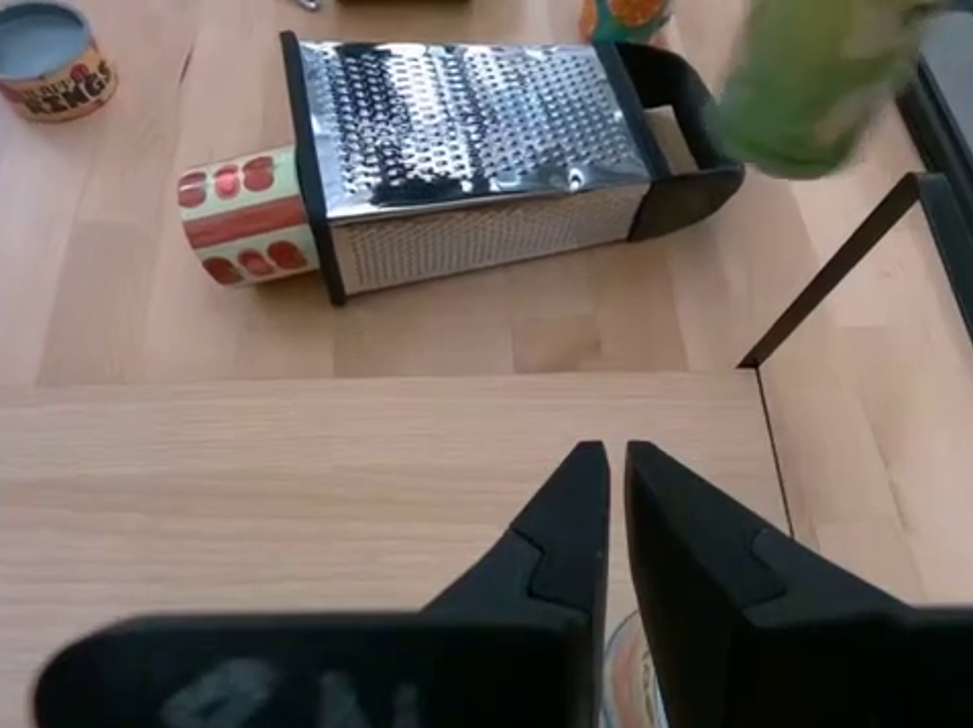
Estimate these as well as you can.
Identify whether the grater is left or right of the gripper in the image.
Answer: Left.
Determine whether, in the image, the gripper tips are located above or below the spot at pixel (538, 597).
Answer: Above.
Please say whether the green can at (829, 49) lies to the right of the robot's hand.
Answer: Yes.
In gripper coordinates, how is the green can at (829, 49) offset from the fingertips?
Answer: Right by 8.4cm, up by 7.8cm, forward by 15.8cm.
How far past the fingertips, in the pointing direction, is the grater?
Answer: Approx. 24.4cm.
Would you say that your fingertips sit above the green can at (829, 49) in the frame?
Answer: No.
